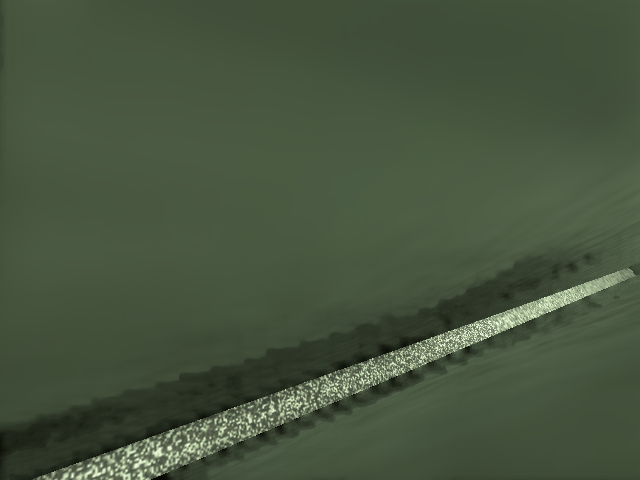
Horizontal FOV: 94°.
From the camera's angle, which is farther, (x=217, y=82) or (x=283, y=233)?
(x=283, y=233)

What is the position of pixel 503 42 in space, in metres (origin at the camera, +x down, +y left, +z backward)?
(-0.059, -0.054, -0.089)

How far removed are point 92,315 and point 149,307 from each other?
0.079 feet

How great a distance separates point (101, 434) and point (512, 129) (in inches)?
26.59

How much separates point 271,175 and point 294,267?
8.4 cm

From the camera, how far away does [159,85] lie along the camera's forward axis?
2.64 inches

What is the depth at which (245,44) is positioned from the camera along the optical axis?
66 millimetres

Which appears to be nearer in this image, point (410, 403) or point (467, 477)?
point (467, 477)

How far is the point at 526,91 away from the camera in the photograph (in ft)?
0.369

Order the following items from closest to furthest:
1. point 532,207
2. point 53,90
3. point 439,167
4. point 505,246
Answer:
1. point 53,90
2. point 439,167
3. point 532,207
4. point 505,246

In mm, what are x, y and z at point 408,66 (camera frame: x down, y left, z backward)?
(-49, -25, -85)

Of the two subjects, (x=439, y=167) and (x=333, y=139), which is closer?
(x=333, y=139)

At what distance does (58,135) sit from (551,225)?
388mm

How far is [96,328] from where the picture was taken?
15.8 centimetres

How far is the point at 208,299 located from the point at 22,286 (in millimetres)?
81

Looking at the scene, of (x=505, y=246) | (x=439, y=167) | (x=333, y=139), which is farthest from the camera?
(x=505, y=246)

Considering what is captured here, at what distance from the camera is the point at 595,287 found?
2.639 m

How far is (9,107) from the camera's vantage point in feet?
0.200

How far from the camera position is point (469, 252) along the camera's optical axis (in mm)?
292

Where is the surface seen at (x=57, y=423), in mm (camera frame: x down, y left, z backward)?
(192, 275, -315)

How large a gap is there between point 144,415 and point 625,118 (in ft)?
2.094

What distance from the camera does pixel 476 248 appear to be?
0.288m

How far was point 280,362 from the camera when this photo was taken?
0.486 meters
